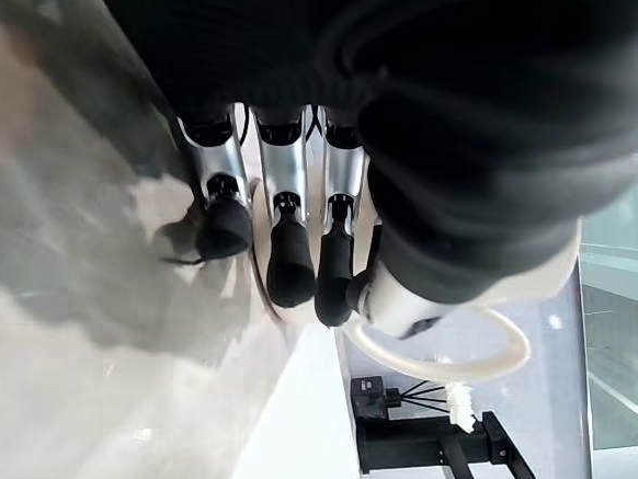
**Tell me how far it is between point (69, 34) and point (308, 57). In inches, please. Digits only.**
2.2

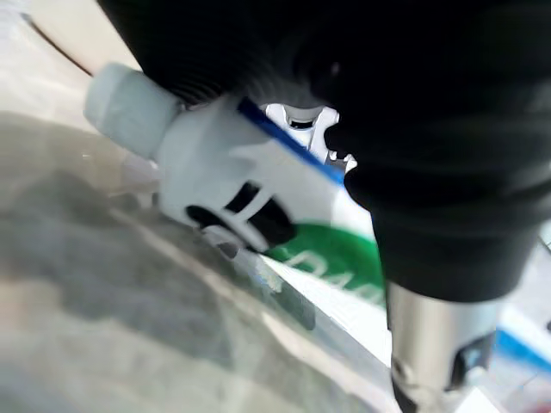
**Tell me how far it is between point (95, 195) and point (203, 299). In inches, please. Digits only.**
2.2

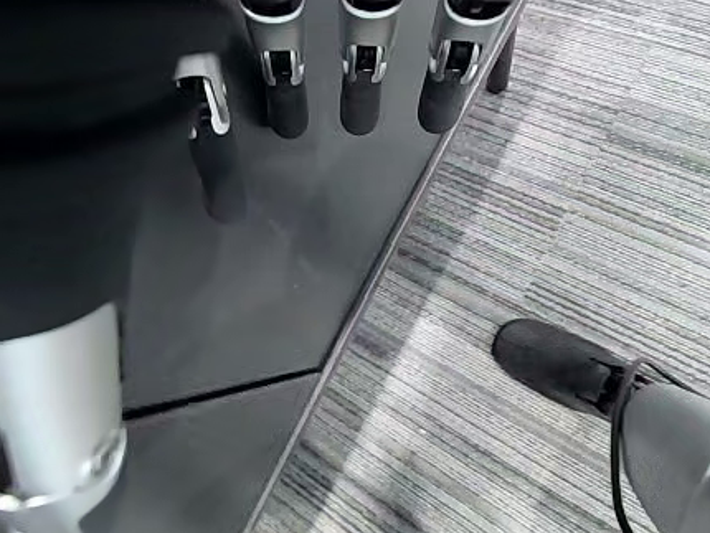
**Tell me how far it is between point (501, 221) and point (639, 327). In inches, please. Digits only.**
6.7

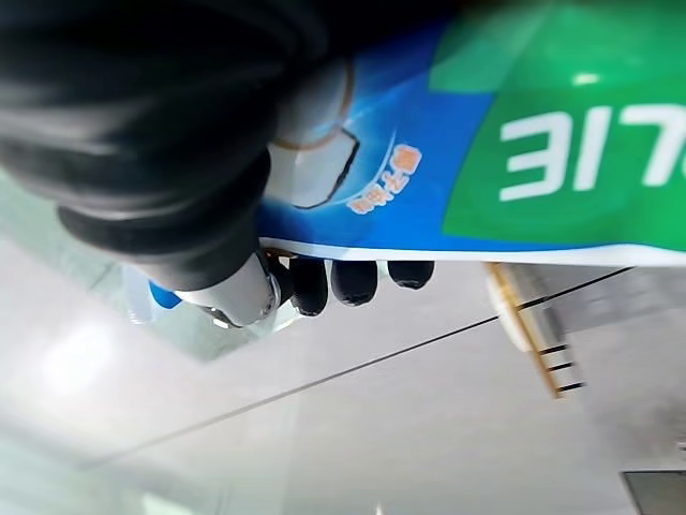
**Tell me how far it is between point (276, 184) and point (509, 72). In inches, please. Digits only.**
2.4

